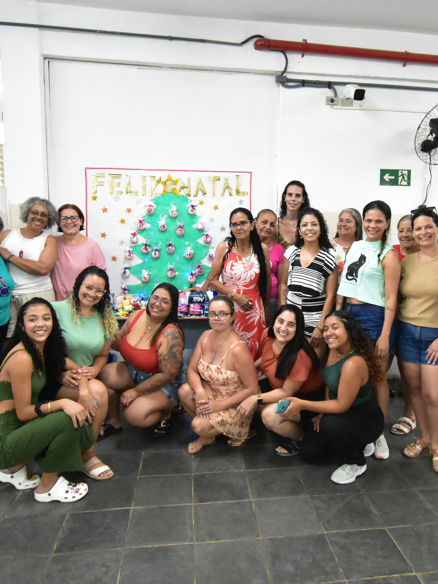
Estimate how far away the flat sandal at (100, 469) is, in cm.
279.7
